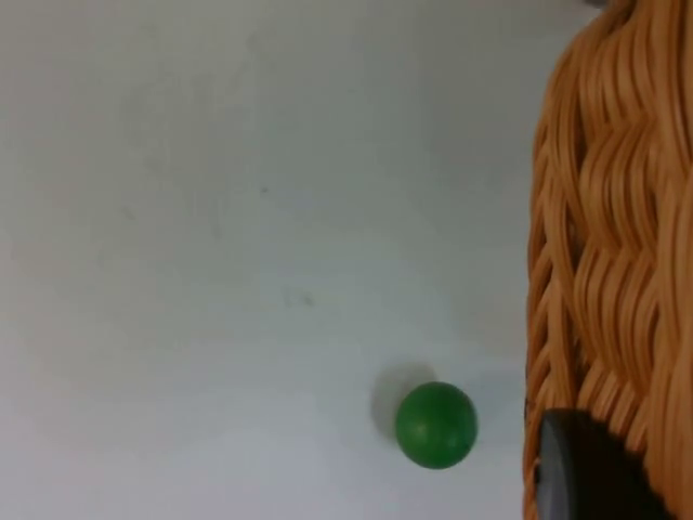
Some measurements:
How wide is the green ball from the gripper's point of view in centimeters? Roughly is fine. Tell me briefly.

The green ball: about 4 centimeters.

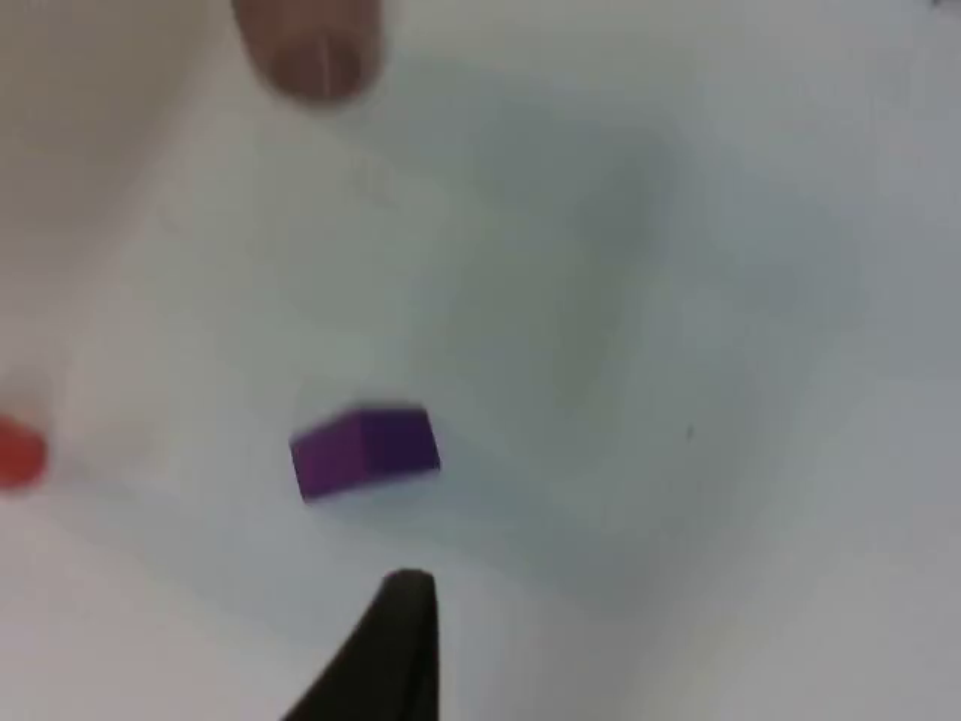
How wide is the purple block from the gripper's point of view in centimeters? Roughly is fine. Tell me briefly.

The purple block: about 3 centimeters.

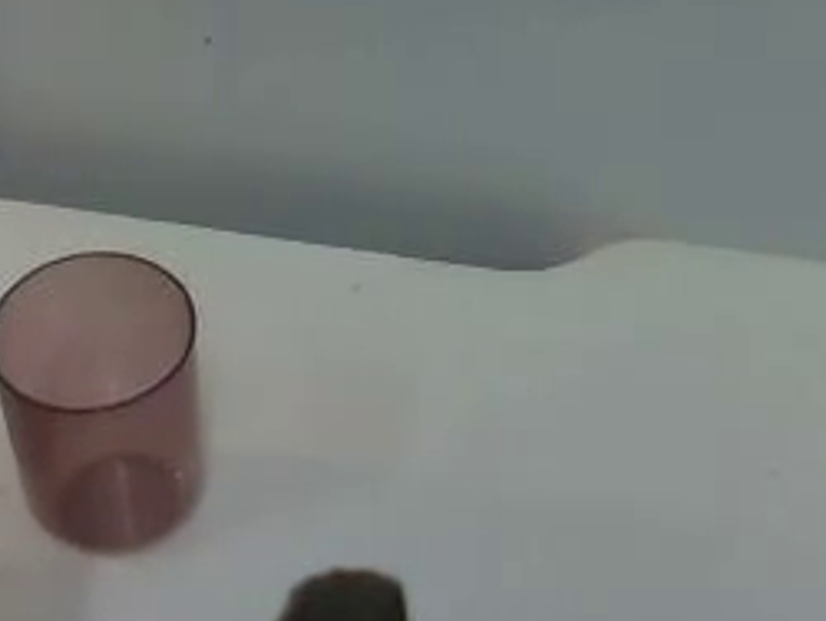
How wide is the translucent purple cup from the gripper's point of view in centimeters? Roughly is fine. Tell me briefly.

The translucent purple cup: about 6 centimeters.

